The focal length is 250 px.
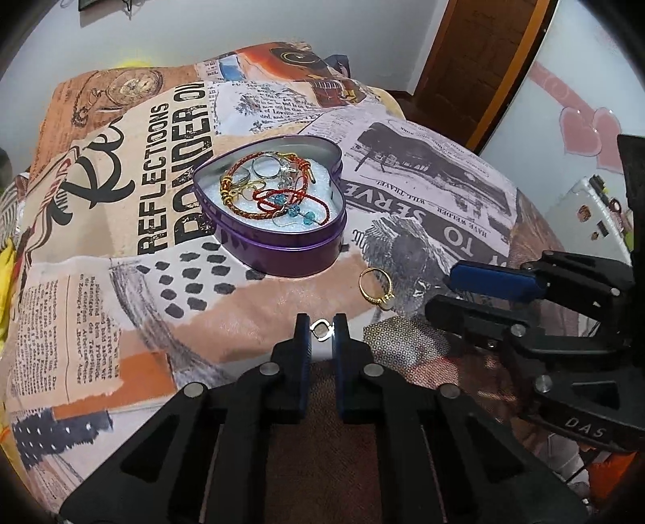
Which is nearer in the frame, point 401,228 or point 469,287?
point 469,287

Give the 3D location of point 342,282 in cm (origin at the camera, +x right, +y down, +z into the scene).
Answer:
(1.1, 1.2, 13.8)

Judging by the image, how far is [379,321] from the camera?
0.129 meters

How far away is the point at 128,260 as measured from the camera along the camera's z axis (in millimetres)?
124

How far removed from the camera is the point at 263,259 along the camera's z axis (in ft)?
0.419

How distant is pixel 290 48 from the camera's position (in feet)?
1.654

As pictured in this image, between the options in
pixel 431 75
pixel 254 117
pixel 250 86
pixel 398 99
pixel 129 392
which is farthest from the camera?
pixel 398 99

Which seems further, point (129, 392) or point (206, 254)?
point (206, 254)

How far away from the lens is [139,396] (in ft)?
0.228

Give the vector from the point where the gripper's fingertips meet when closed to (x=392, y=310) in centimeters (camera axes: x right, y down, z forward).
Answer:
(3.9, -0.7, 0.2)

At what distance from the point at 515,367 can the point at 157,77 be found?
2.094 ft

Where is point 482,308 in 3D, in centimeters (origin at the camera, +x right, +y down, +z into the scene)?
(7.3, 2.3, 9.6)

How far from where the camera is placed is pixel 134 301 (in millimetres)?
106

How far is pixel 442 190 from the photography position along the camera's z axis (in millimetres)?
188

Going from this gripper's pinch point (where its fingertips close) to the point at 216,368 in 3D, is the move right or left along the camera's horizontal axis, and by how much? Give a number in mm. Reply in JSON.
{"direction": "left", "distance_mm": 48}

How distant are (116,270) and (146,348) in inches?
2.47

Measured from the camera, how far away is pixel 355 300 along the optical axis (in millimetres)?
134

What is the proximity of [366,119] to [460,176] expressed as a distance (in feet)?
0.412

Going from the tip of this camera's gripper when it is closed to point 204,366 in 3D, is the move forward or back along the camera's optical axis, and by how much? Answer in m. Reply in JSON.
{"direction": "back", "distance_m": 0.035}

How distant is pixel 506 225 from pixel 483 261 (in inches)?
2.42

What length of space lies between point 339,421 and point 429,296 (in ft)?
0.288

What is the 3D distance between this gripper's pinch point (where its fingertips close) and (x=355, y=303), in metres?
0.021

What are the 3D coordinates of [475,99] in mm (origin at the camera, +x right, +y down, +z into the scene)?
(1084, -1140, 1238)

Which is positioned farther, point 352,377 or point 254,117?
point 254,117

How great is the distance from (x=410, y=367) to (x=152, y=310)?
13.8 centimetres

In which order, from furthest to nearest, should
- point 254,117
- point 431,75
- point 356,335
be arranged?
point 431,75, point 254,117, point 356,335

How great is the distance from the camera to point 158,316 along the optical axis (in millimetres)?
106
